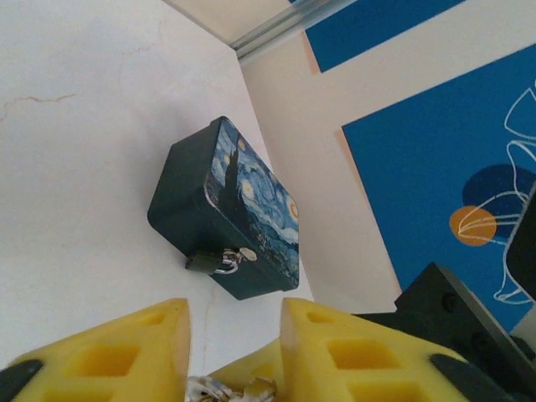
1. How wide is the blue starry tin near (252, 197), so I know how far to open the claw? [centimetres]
20.4
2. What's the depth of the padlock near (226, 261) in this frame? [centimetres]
38.2
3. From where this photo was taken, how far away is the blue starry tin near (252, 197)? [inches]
16.1
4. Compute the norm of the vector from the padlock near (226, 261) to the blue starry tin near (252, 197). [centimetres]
7.3
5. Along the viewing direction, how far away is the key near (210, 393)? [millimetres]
90
